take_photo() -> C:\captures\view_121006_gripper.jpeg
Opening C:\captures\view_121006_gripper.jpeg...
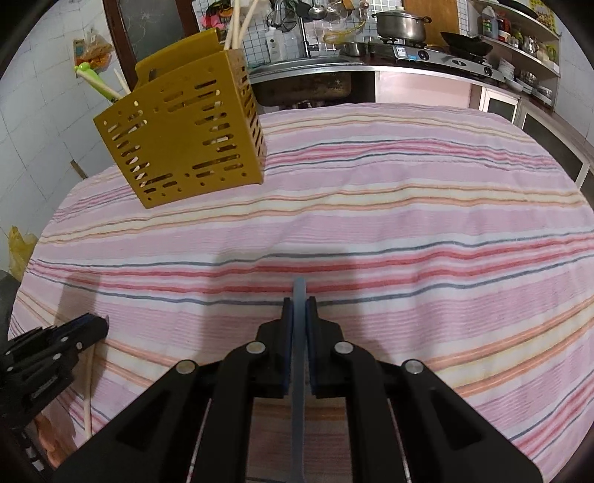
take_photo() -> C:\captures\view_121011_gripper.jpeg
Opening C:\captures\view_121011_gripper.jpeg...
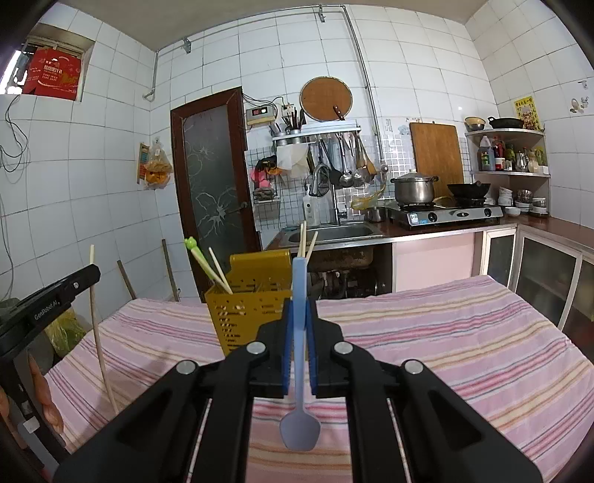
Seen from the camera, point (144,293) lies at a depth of 56.6 in.
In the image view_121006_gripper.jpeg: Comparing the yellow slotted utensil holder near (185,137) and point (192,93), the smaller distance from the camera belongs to point (192,93).
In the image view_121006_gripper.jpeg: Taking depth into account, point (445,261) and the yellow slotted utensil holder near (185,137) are 9.0 in apart.
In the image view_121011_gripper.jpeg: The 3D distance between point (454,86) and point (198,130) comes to 85.4 in.
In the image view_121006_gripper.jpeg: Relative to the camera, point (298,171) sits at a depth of 8.4 in.
